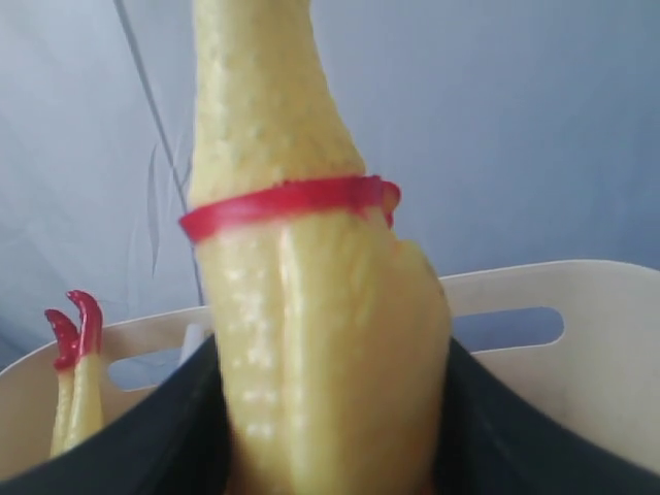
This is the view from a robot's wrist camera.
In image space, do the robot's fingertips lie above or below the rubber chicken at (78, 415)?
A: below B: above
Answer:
B
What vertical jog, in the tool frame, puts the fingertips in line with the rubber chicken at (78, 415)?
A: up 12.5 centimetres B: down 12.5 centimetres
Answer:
B
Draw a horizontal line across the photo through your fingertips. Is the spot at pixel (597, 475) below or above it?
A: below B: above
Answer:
A
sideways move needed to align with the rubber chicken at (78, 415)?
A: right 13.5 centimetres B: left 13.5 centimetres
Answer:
B
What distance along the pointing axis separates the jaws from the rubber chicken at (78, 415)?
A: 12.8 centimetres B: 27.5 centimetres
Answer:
A
